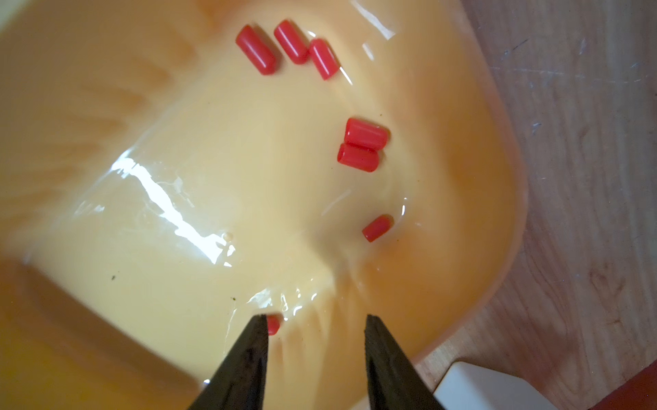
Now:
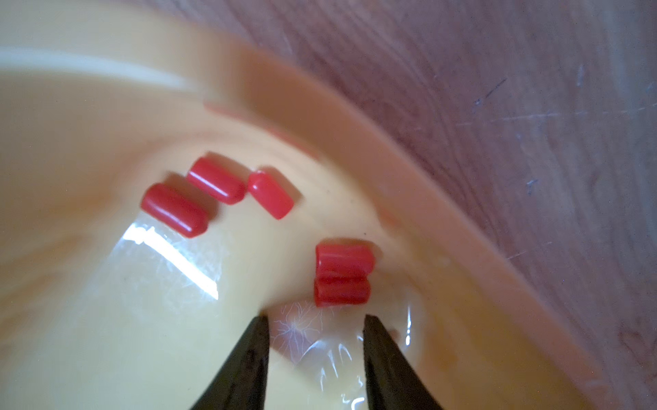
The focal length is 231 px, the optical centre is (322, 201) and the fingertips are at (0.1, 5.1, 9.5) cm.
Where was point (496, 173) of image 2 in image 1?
[511, 111]
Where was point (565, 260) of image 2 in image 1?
[553, 196]
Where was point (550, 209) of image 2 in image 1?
[547, 150]
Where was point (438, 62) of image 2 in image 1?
[482, 17]
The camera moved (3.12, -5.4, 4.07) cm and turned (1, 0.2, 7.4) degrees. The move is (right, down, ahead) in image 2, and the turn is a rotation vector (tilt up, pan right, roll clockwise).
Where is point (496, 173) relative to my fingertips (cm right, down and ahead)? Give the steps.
Same point in image 1: (511, 111)
Lens distortion: small
Corrected for the turn = (511, 111) rotated by (-1, -0.2, -7.4) degrees = (495, 93)
Parallax in y = 93 − 173 = -80 px
Pixels from centre = 93 − 201 = -108 px
Depth = (focal length × move down − pixels from centre × move ahead) ÷ parallax = (231 × (-5.4) − (-108) × 4.07) ÷ (-80) = (-1247.4 − (-439.56)) ÷ (-80) = -807.84 ÷ (-80) = 10.1 cm
Right of the camera = (x − centre x) × depth ÷ focal length = (496 − 322) × 10.1 ÷ 231 = 7.6 cm
Down from the camera = (y − centre y) × depth ÷ focal length = (173 − 201) × 10.1 ÷ 231 = -1.2 cm
Offset = (right, down, depth) − fingertips = (7.6, -1.2, 10.1) − (0.1, 5.1, 9.5) = (7.5, -6.3, 0.6) cm
Is that point where the fingertips would close? no
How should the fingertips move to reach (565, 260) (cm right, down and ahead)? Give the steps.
Same point in image 1: (553, 196)
Lens distortion: small
Corrected for the turn = (553, 196) rotated by (-1, -0.2, -7.4) degrees = (549, 171)
Parallax in y = 171 − 260 = -89 px
Pixels from centre = 171 − 201 = -30 px
Depth = (focal length × move down − pixels from centre × move ahead) ÷ parallax = (231 × (-5.4) − (-30) × 4.07) ÷ (-89) = (-1247.4 − (-122.1)) ÷ (-89) = -1125.3 ÷ (-89) = 12.6 cm
Right of the camera ≈ 13.3 cm
Down from the camera ≈ 3.0 cm
Offset = (right, down, depth) − fingertips = (13.3, 3.0, 12.6) − (0.1, 5.1, 9.5) = (13.2, -2.1, 3.1) cm
Is that point where the fingertips would close? no
